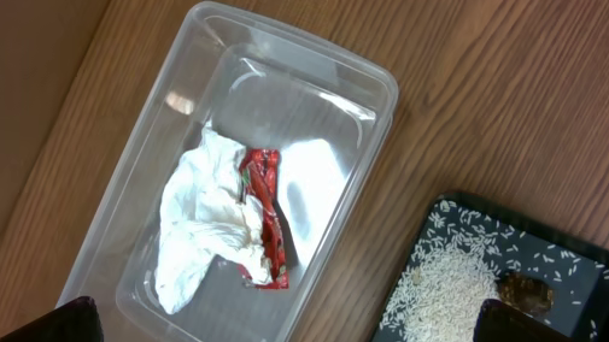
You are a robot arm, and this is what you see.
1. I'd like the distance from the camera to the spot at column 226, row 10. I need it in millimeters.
314 millimeters
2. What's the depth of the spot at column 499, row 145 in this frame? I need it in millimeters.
370 millimeters
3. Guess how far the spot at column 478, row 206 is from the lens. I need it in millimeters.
364 millimeters
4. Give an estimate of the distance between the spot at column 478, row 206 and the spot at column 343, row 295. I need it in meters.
0.152 meters
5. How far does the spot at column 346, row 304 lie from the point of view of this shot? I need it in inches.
15.1 inches
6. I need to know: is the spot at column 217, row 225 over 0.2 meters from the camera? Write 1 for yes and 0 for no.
1
